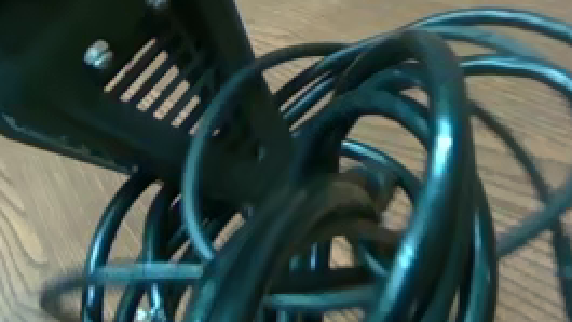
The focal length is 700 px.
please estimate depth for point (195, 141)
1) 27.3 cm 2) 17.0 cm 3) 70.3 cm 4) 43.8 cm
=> 2)
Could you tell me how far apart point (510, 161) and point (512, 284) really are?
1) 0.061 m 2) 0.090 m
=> 2)
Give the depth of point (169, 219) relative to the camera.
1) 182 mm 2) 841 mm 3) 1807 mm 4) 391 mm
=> 1)
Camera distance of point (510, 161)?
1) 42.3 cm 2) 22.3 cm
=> 1)
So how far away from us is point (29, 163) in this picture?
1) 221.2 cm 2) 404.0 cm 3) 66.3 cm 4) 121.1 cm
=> 3)
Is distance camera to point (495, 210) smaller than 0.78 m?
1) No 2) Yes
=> 2)
